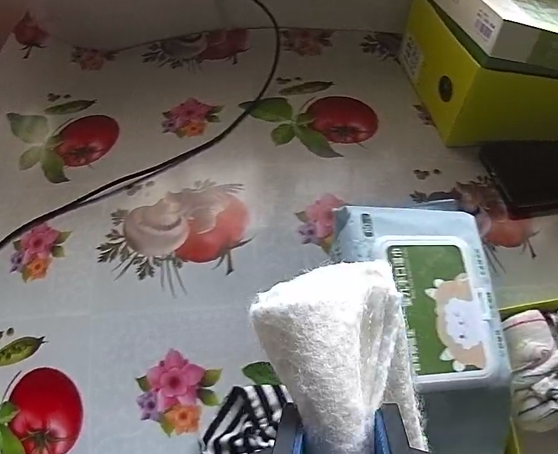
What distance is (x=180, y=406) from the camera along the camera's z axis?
0.265 meters

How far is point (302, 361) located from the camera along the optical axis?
10.3 cm

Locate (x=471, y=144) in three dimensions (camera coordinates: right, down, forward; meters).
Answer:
(0.183, -0.086, 0.391)

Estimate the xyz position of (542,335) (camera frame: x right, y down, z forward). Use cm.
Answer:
(17.3, 6.6, 24.3)

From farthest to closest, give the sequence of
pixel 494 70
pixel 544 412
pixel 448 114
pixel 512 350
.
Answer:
pixel 448 114, pixel 494 70, pixel 512 350, pixel 544 412

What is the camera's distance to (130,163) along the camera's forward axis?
379 mm

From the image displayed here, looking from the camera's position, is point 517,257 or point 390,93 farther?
point 390,93

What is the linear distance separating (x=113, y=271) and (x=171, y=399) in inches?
4.34

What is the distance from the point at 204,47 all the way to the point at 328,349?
44.8 centimetres

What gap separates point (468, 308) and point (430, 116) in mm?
248

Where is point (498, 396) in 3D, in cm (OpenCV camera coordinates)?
(12.3, 9.2, 21.0)

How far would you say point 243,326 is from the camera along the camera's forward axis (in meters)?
0.294

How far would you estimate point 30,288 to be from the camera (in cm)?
31.3

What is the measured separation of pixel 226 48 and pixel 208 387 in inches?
14.42

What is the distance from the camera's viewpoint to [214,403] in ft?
0.871

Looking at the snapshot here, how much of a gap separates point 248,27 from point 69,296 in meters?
0.348

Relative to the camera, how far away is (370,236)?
0.263 meters

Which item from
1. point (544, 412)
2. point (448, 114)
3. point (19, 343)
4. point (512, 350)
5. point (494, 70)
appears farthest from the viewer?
point (448, 114)

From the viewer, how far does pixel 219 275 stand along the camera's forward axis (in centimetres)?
31.6

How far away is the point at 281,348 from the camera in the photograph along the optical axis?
106 millimetres

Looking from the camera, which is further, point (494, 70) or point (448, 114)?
point (448, 114)

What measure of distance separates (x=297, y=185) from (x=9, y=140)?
29.1cm
